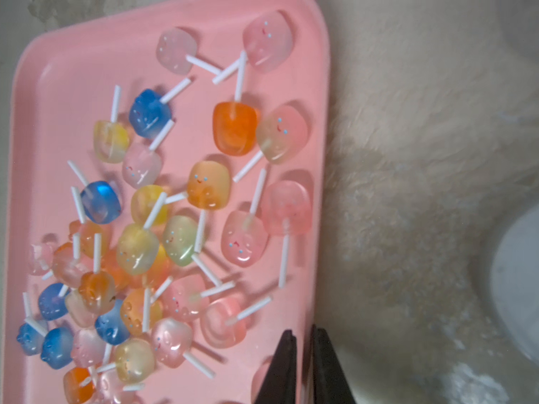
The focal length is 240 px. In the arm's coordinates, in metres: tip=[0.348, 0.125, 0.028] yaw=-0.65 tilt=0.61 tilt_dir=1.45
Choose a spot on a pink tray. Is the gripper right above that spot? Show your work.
Pink tray: pixel (37, 111)
Where the gripper would land: (311, 339)
Offset right in the image ≈ -0.206 m
Offset up in the image ≈ 0.119 m
Image right, in the arm's axes = (cos(yaw), sin(yaw)) = (cos(-0.65), sin(-0.65)) = (0.796, -0.605)
Image up, in the arm's axes = (-sin(yaw), cos(yaw)) = (0.605, 0.796)
Move = offset right × image right + offset up × image up = -0.206 × (0.796, -0.605) + 0.119 × (0.605, 0.796) = (-0.092, 0.219) m
Goal = tip + move = (0.348, 0.125) + (-0.092, 0.219) = (0.256, 0.344) m
Length of the move = √((-0.092)² + 0.219²) = 0.238 m
Lined up (within 0.02 m)? 0.238 ≥ 0.02, so no
